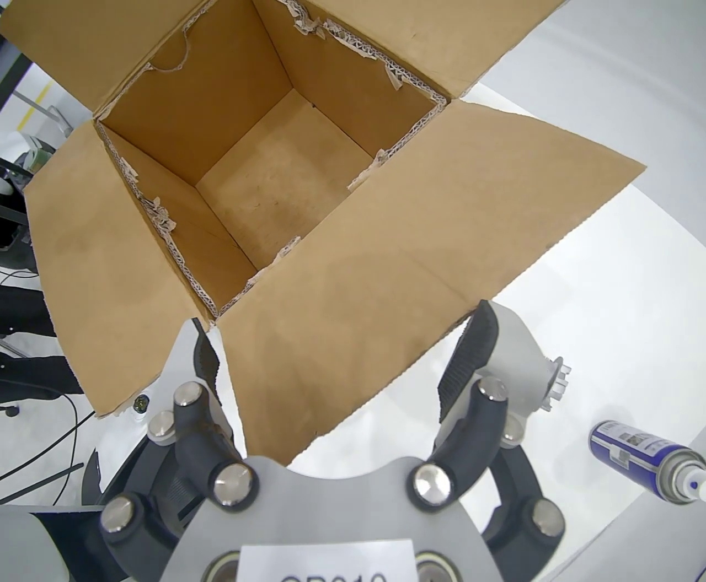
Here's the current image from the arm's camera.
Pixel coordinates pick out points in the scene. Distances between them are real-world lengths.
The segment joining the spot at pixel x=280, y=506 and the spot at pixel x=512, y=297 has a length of 31.5 cm.
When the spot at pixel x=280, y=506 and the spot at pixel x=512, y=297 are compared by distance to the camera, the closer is the spot at pixel x=280, y=506.
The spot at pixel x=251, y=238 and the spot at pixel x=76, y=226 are 19.3 cm apart.
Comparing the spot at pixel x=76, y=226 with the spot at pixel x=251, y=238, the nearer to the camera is the spot at pixel x=76, y=226.
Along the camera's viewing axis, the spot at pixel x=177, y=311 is 19.4 cm out.
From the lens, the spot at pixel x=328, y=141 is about 38.1 cm away.
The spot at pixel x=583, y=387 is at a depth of 26.6 cm.
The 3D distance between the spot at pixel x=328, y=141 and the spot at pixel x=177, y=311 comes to 31.6 cm.
